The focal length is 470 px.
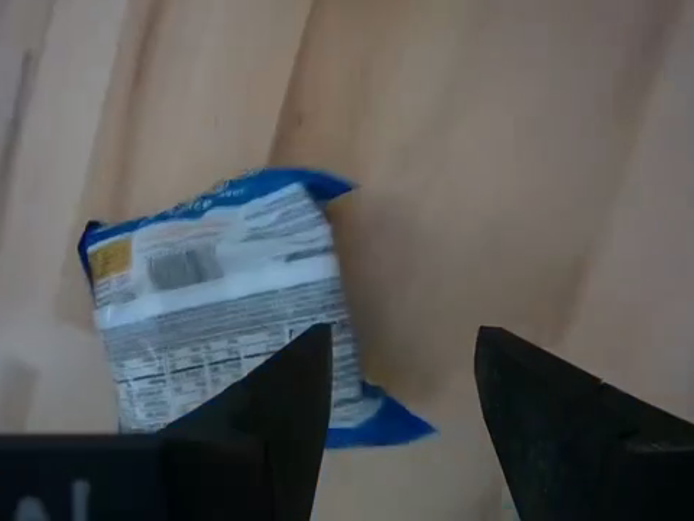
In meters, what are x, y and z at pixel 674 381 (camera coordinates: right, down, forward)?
(0.116, 0.043, 0.159)

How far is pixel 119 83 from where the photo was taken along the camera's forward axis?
21.5 centimetres

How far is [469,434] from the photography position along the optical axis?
0.585 ft

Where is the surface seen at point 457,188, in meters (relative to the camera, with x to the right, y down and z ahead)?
(0.042, -0.027, 0.177)

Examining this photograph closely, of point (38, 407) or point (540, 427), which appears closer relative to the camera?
point (540, 427)

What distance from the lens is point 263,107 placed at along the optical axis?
0.20 metres

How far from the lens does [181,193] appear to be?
20.8cm

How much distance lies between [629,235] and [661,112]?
0.04 metres

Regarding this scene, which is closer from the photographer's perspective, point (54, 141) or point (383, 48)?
point (383, 48)

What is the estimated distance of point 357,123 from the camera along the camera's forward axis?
0.19m

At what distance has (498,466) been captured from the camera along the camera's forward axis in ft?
0.58

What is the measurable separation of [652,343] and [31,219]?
0.27m

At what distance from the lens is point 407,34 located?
0.592 ft

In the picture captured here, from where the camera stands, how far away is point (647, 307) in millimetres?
161

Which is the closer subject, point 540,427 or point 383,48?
point 540,427

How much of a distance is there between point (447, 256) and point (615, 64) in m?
0.09

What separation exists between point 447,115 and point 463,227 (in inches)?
1.71

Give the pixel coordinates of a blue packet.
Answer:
[226, 313]
